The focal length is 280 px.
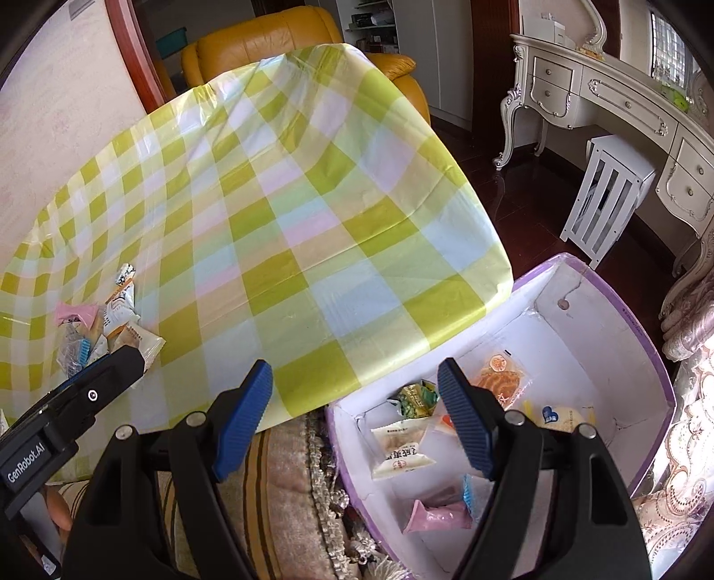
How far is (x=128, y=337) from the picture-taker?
216 millimetres

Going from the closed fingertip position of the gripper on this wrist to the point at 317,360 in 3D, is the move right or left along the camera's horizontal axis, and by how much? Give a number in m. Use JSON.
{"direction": "left", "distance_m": 0.029}

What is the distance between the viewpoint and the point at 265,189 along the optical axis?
329 millimetres

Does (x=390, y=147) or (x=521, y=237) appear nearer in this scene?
(x=390, y=147)

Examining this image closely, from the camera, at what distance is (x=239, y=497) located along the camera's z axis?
0.12 meters

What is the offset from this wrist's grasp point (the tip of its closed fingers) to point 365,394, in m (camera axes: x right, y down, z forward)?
(0.008, 0.060, 0.121)

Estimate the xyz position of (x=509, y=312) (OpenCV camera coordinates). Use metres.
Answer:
(0.180, 0.022, 0.287)

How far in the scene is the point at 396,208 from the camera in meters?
0.26

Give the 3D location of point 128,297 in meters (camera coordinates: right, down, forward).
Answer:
(-0.285, 0.004, 0.258)

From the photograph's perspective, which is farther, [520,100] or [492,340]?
[520,100]

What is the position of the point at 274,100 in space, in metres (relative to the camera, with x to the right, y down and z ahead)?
(-0.146, -0.346, 0.386)

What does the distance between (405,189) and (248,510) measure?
0.29 metres

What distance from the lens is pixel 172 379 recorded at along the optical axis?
20.2 centimetres

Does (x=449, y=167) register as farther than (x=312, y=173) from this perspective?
No

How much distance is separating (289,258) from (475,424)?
22.2 cm

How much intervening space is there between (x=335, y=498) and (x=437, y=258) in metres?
0.21

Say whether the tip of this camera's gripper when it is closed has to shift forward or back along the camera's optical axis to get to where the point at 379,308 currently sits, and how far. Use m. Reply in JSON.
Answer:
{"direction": "forward", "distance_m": 0.083}

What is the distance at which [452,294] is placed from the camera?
209 millimetres

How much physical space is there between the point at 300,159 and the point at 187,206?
199 millimetres

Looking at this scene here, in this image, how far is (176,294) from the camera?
0.26 meters

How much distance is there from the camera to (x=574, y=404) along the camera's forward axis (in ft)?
0.80

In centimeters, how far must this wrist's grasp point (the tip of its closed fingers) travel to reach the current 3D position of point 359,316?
8.4

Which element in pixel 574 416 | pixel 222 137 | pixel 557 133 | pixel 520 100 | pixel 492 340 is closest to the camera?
pixel 574 416

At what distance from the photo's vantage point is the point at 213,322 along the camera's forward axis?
0.755 feet

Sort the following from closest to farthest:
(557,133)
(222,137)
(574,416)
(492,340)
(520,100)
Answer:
(574,416), (492,340), (222,137), (520,100), (557,133)

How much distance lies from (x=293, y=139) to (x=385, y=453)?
1.370ft

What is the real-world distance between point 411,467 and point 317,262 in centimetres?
21.8
